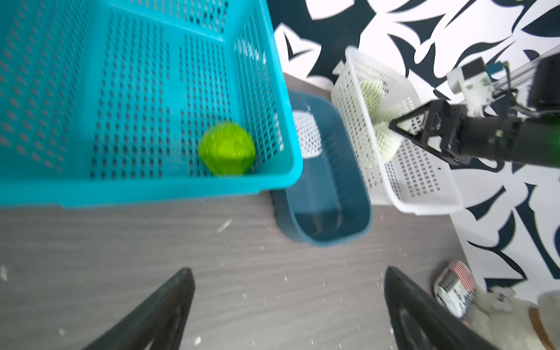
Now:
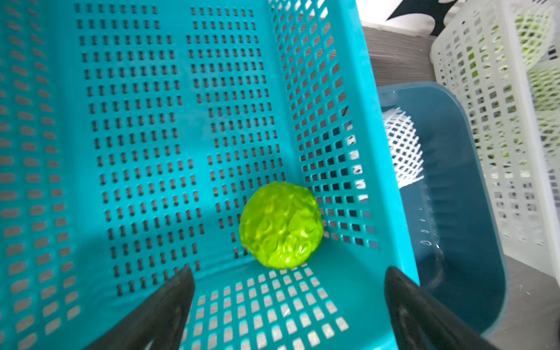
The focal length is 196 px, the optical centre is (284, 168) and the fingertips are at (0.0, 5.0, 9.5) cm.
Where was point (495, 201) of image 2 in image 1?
[366, 178]
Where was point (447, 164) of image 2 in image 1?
[337, 149]
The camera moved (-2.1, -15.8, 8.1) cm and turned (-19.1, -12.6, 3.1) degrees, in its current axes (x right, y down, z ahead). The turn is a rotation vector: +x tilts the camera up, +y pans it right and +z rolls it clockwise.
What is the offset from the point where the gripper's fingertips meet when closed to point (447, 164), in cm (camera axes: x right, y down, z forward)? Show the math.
Same point in image 1: (337, 149)
Lens distortion: small
With the camera's turn undone = (337, 149) rotated by (19.1, 12.6, -3.1) degrees = (393, 67)
Shift in y = 67 − 164 = -97 px
Pixels from centre = 67 − 168 = -101 px
Depth = (focal length × move down − pixels from centre × move ahead) ÷ shift = (196 × (-15.8) − (-101) × 8.1) ÷ (-97) = (-3096.8 − (-818.1)) ÷ (-97) = -2278.7 ÷ (-97) = 23.5 cm
Right of the camera = (x − centre x) × depth ÷ focal length = (447 − 284) × 23.5 ÷ 196 = 19.5 cm
Down from the camera = (y − centre y) × depth ÷ focal length = (164 − 168) × 23.5 ÷ 196 = -0.5 cm
From the fingertips = (right, down, depth) − fingertips = (19.5, -0.5, 23.5) − (0.0, 5.0, 9.5) = (19.5, -5.5, 14.0) cm
Between the fingers? no
